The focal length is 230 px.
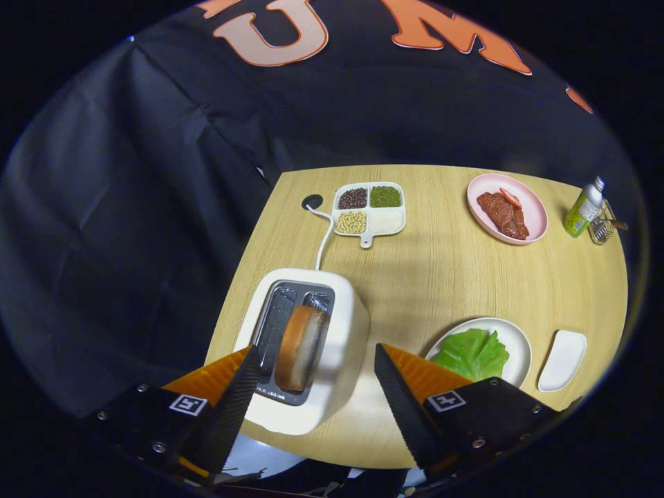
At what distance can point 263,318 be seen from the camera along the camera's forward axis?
9.54 inches

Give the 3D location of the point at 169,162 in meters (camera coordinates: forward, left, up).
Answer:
(0.634, 0.602, 0.384)

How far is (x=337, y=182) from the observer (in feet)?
1.96

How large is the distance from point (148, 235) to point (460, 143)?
1.04 metres

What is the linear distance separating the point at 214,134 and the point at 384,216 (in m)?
0.74

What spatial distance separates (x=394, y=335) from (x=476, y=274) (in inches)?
7.69

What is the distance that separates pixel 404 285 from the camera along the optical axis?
1.250 feet

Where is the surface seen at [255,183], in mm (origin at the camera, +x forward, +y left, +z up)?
(879, 316, 318)

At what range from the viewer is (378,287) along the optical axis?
0.39 m

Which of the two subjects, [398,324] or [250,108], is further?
[250,108]

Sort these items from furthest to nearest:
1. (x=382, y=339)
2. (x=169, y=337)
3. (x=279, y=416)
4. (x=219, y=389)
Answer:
(x=169, y=337) > (x=382, y=339) > (x=279, y=416) > (x=219, y=389)

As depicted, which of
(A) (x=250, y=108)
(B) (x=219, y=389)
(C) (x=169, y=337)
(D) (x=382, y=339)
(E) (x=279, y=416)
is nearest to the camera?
(B) (x=219, y=389)

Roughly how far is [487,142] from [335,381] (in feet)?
2.33

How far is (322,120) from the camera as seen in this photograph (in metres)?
0.63

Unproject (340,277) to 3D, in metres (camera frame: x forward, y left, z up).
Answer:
(0.241, -0.009, -0.034)

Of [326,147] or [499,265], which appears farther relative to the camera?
[326,147]

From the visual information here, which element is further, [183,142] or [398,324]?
[183,142]

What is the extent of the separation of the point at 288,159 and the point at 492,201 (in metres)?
0.76

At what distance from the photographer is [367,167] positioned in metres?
0.61

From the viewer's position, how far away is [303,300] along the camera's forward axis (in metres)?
0.24

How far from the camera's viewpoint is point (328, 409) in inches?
6.77

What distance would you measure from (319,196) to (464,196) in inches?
14.44

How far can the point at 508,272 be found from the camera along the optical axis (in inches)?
13.02
